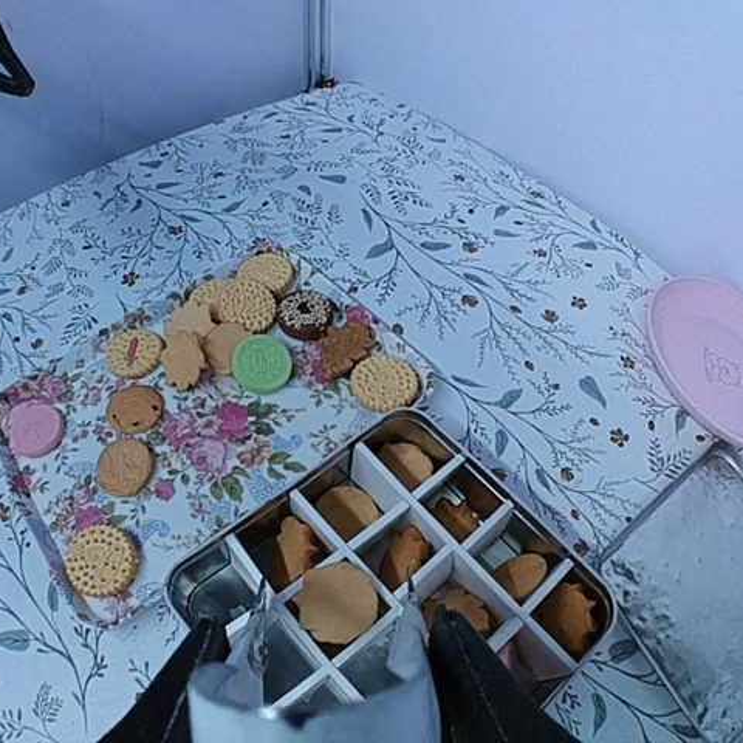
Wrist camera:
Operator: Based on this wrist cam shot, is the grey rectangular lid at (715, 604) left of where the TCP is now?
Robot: No
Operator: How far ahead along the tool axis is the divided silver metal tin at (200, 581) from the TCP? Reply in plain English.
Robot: Ignoring sideways offset, the divided silver metal tin at (200, 581) is ahead of the fingertips along the approach axis by 13.8 centimeters.
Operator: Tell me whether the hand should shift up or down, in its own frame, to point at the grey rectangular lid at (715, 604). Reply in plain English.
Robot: In the gripper frame, pointing straight at the grey rectangular lid at (715, 604) requires the gripper to move down.
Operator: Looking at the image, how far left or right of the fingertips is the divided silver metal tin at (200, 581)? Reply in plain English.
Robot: The arm's lateral step to align the jaws with the divided silver metal tin at (200, 581) is 7.1 centimeters to the left.
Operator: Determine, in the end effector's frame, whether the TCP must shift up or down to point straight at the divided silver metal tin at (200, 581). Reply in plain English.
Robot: For pointing at the divided silver metal tin at (200, 581), the required vertical shift in the end effector's frame is down.
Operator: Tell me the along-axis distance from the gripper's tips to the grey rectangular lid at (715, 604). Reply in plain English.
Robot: The approach-axis offset between the TCP and the grey rectangular lid at (715, 604) is 11.2 centimeters.
